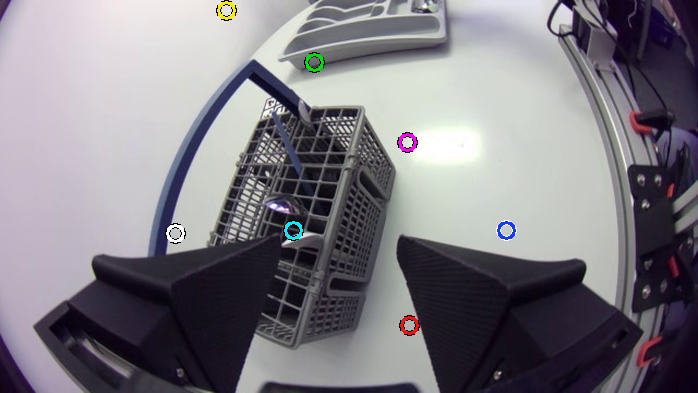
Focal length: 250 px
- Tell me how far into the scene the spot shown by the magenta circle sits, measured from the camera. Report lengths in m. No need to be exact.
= 0.32
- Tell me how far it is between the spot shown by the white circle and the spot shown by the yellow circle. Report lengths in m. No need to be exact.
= 0.76
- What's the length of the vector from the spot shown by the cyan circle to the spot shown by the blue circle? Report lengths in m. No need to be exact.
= 0.22
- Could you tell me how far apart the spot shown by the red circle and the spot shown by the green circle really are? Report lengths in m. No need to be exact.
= 0.51
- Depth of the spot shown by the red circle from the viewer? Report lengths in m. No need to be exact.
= 0.22
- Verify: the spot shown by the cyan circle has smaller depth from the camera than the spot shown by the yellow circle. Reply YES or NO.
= YES
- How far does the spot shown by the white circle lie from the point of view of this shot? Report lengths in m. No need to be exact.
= 0.51
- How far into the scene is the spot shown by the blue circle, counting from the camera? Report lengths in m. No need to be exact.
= 0.22
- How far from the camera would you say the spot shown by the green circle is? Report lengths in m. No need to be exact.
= 0.50
